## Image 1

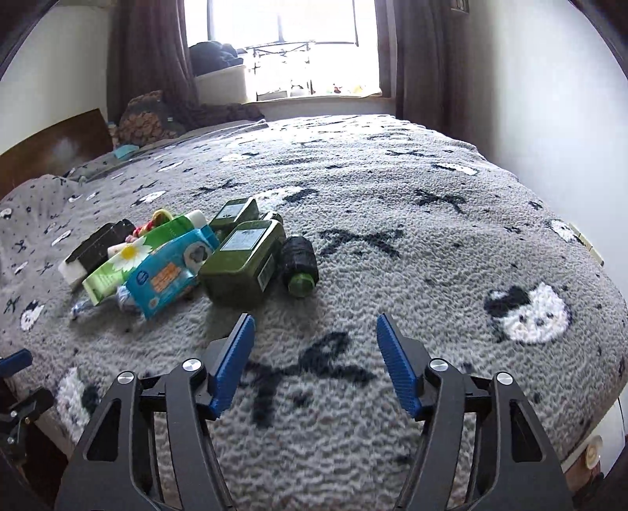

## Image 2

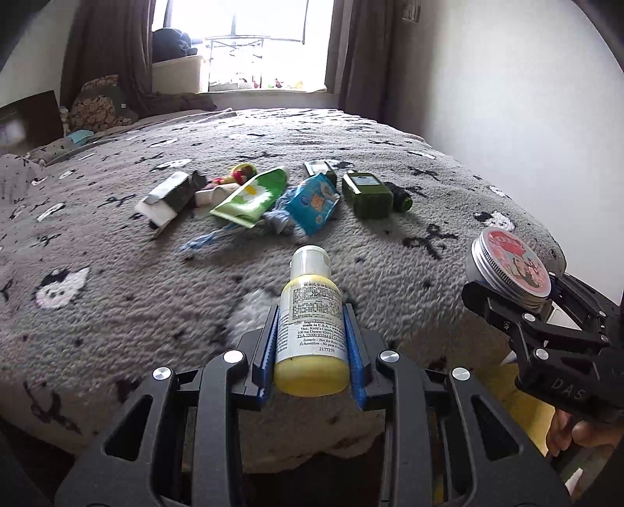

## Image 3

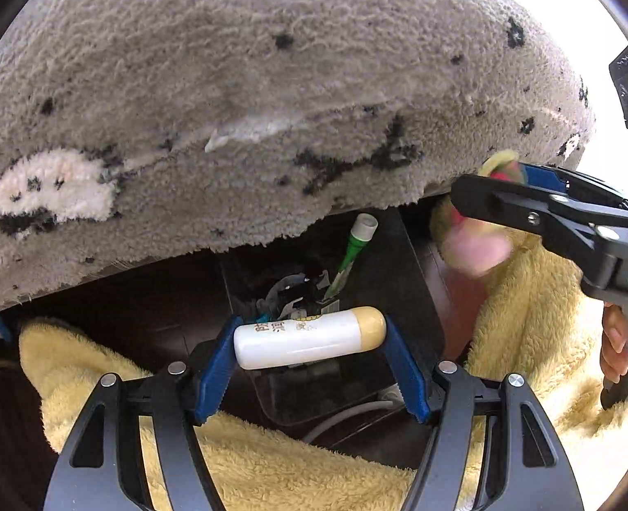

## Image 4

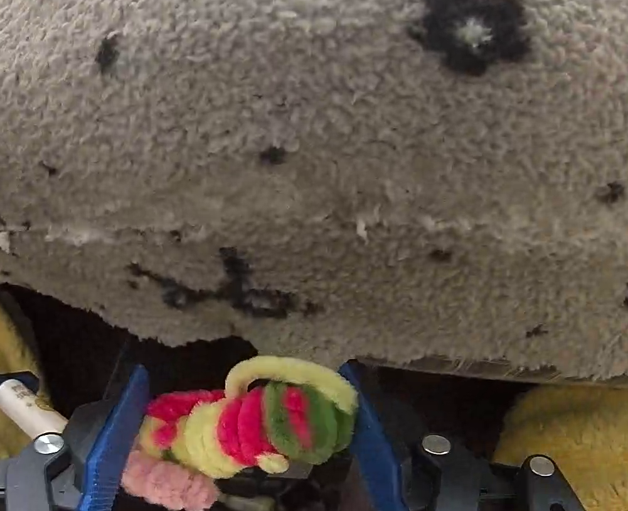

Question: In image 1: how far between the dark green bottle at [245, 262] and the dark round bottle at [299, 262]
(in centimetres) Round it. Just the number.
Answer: 4

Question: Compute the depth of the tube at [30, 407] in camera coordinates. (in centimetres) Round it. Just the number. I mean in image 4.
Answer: 13

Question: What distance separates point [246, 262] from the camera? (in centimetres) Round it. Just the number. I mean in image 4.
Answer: 15

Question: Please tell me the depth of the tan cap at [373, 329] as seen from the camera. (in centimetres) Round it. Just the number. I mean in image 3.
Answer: 10

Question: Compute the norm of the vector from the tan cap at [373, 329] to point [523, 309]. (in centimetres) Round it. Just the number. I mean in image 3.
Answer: 22

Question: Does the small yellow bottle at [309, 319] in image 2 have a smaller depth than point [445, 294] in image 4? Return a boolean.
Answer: True

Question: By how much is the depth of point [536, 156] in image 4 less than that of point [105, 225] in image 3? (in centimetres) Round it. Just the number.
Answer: 2

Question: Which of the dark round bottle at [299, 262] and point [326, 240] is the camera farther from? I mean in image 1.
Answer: point [326, 240]

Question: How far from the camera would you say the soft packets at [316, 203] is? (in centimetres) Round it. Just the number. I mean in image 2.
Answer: 25

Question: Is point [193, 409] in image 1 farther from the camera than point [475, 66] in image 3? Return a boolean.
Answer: False

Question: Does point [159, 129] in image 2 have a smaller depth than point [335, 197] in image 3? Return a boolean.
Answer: False

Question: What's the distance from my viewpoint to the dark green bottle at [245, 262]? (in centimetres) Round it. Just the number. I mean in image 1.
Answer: 16

